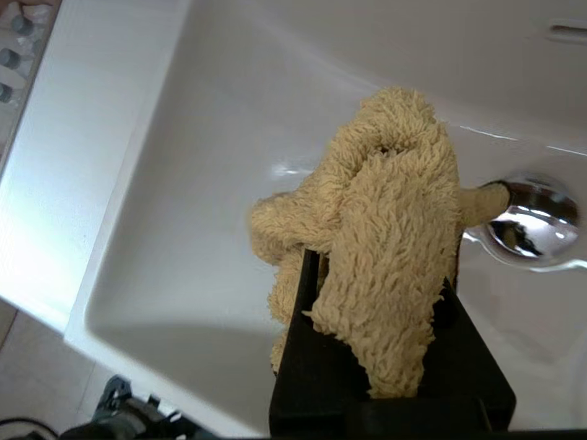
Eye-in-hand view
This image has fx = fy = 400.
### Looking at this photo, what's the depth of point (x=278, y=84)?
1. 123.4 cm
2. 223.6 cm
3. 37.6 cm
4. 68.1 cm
3. 37.6 cm

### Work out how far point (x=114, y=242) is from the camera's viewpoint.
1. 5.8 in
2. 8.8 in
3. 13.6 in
3. 13.6 in

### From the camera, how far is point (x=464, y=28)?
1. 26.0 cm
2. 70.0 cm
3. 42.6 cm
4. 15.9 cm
1. 26.0 cm

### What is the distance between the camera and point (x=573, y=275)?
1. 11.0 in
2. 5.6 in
1. 11.0 in

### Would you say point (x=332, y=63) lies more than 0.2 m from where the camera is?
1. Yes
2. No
1. Yes

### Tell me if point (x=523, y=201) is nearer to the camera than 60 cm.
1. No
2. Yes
2. Yes

